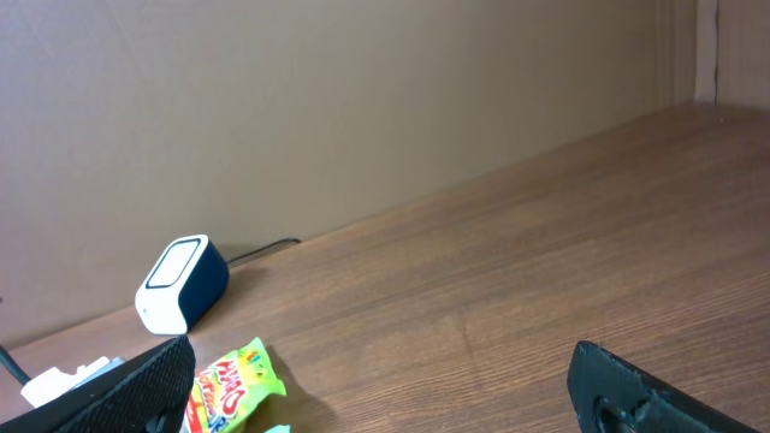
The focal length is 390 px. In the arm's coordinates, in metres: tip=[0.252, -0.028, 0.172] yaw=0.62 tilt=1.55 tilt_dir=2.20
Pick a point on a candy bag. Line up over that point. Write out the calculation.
Candy bag: at (229, 385)
Where the gripper would land: below the picture
Error right in the picture ≈ -0.199 m
Error up in the picture ≈ 0.174 m
Picture right, in the arm's axes = (cos(yaw), sin(yaw)) = (cos(0.62), sin(0.62)) = (0.814, 0.581)
Picture up, in the arm's axes = (-sin(yaw), cos(yaw)) = (-0.581, 0.814)
Move = error right × picture right + error up × picture up = -0.199 × (0.814, 0.581) + 0.174 × (-0.581, 0.814) = (-0.263, 0.026) m
New position = tip + move = (0.252, -0.028) + (-0.263, 0.026) = (-0.011, -0.002) m
Length of the move = √((-0.263)² + 0.026²) = 0.264 m
Lined up already (within 0.02 m)? 0.264 ≥ 0.02, so no
